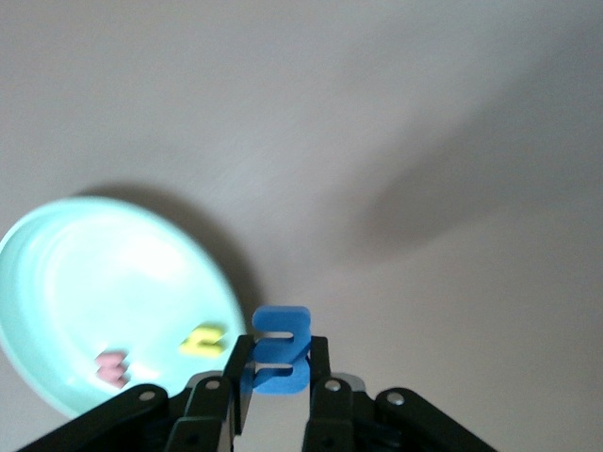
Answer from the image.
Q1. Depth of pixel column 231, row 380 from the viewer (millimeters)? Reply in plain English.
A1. 121 mm or so.

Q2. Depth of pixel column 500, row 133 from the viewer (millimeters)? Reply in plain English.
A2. 211 mm or so.

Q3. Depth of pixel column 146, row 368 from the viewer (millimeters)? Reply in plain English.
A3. 299 mm or so.

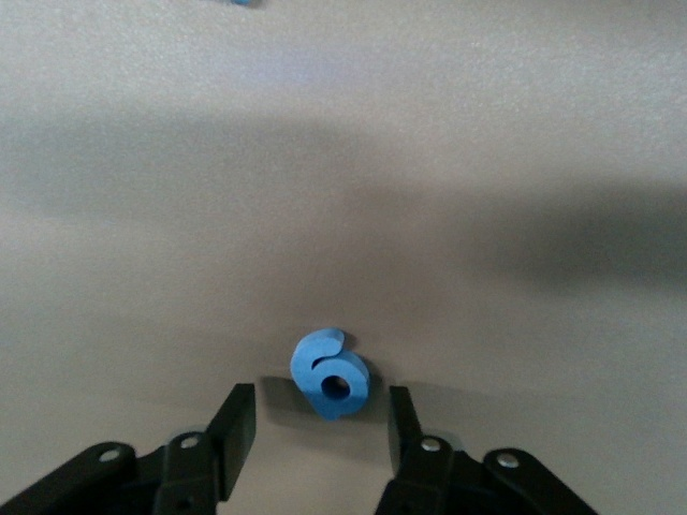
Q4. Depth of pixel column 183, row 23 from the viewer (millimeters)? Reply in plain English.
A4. 123 mm or so.

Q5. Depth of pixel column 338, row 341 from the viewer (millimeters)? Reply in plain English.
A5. 146 mm or so.

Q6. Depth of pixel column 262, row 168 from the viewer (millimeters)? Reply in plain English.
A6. 136 mm or so.

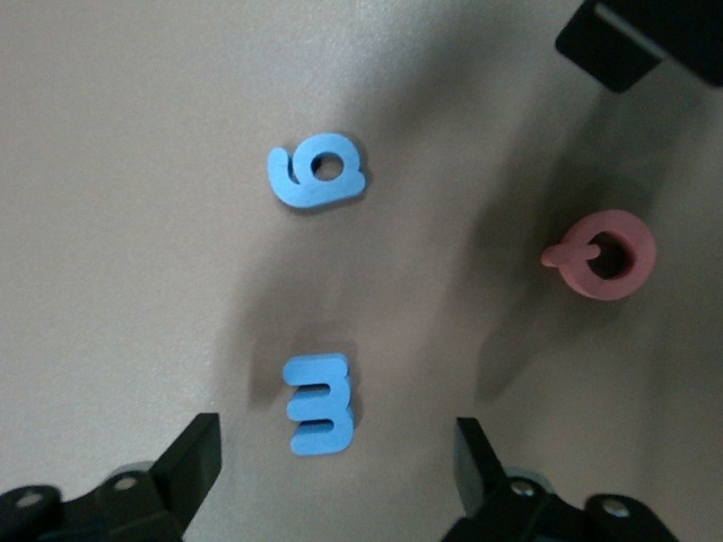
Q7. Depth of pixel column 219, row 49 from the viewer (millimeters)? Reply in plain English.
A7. 157 mm or so.

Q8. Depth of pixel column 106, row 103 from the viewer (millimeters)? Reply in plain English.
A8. 158 mm or so.

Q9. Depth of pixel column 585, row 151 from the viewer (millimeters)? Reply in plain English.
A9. 161 mm or so.

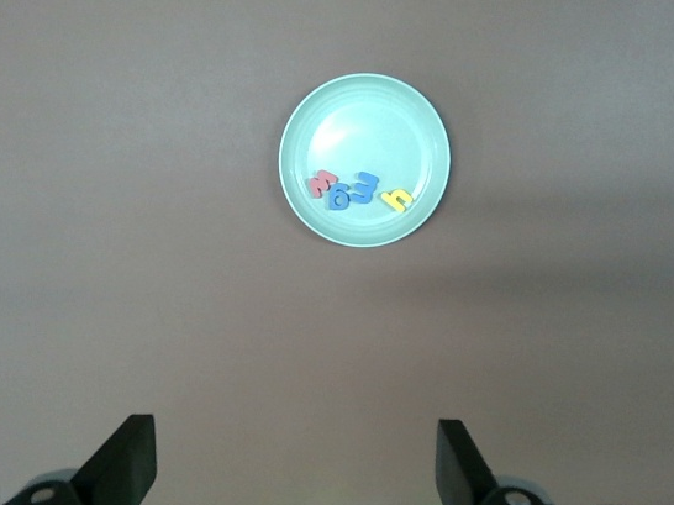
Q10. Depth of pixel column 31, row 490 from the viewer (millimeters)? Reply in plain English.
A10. 103 mm or so.

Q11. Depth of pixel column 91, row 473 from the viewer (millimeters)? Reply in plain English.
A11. 113 mm or so.

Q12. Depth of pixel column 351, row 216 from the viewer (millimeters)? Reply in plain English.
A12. 595 mm or so.

